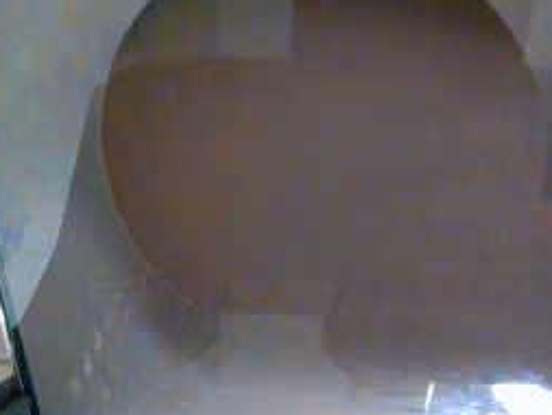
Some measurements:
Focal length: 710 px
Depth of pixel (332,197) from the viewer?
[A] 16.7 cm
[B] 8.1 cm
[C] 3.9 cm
B

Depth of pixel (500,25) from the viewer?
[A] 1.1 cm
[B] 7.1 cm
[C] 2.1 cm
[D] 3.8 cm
B

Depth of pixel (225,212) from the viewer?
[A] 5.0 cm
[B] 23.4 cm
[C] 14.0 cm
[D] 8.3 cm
D

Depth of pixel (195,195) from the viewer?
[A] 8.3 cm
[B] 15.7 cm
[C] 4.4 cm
A

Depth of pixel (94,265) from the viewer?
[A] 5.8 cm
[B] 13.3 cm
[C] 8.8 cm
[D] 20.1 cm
C

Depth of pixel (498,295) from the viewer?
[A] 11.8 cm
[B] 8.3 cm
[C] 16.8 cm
B

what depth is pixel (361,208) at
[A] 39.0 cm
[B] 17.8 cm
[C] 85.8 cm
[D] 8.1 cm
D

